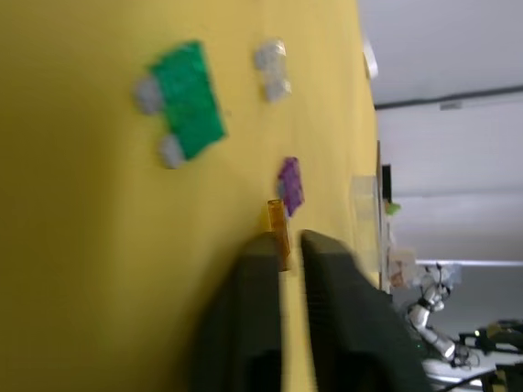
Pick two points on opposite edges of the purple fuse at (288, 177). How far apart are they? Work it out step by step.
Real size ≈ 2.0 cm
Endpoints: (286, 158), (294, 212)
Size in pixels = √((294 - 286)² + (212 - 158)²) = 55 px
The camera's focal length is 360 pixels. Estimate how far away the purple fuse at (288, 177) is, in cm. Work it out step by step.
Depth = focal length × real size / size in pixels = 360 × 2.0 / 55 = 13.1 cm
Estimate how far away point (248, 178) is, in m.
0.10
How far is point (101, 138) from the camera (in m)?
0.05
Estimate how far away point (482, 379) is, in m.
0.32
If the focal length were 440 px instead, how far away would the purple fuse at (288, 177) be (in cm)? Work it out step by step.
Depth = focal length × real size / size in pixels = 440 × 2.0 / 55 = 16.0 cm
